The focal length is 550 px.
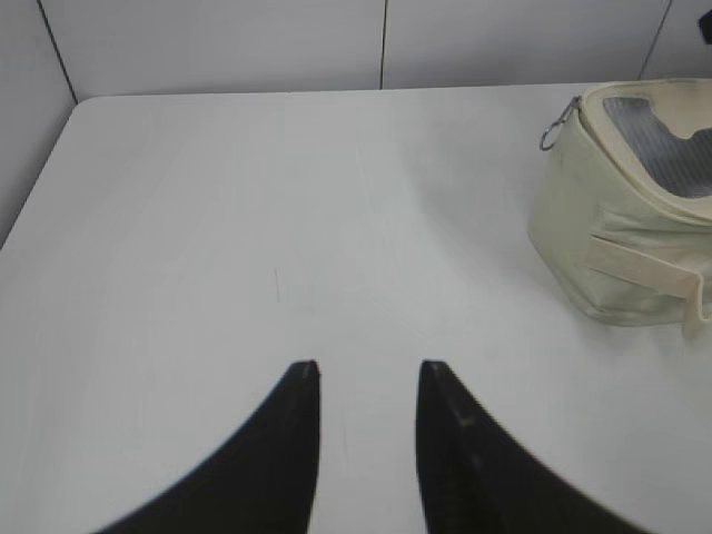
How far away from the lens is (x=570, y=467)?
0.357m

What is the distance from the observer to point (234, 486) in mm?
72

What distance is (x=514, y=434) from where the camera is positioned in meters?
0.373

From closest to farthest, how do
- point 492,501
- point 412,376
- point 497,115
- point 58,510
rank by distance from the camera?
point 492,501 < point 58,510 < point 412,376 < point 497,115

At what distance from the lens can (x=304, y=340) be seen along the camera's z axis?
1.385 ft

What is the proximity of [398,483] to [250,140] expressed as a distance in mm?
397

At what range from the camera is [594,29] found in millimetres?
702

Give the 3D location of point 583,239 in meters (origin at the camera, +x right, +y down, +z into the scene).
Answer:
(0.175, -0.007, 0.423)

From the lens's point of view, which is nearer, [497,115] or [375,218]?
[375,218]

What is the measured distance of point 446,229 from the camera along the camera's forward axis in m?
0.510

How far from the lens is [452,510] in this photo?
0.085 meters

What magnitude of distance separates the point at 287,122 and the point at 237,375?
330mm

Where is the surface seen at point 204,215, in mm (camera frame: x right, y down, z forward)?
(-144, -32, 520)

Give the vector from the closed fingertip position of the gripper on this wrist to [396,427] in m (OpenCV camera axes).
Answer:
(0.025, 0.087, 0.255)

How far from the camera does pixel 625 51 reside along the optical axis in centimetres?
72.9

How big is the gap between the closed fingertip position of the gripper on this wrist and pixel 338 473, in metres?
0.257

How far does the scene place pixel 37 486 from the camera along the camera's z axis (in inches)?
13.60

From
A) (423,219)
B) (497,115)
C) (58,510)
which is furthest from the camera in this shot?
(497,115)

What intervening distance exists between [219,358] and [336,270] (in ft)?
0.403

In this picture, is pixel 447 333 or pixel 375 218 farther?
pixel 375 218

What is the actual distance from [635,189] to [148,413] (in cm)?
35.9

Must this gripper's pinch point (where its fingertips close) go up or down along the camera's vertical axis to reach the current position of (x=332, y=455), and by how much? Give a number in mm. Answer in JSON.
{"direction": "down", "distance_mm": 100}

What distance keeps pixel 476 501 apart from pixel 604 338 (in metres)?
0.401

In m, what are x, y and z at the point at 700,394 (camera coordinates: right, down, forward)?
(0.246, 0.104, 0.395)

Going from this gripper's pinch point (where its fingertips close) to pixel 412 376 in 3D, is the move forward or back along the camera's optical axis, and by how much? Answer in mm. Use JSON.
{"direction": "forward", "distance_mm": 282}

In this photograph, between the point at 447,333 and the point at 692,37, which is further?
the point at 692,37

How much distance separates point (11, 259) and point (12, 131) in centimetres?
14.0
